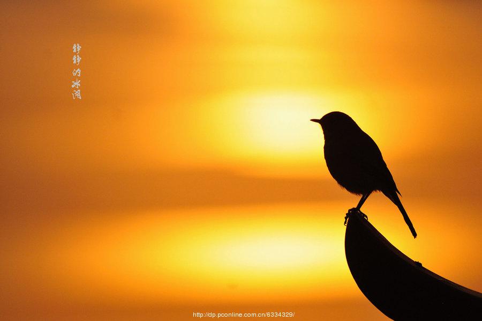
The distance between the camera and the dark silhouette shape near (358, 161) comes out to 56.7 centimetres.
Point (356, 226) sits 50.3 centimetres from the camera.
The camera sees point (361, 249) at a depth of 49.7 centimetres.
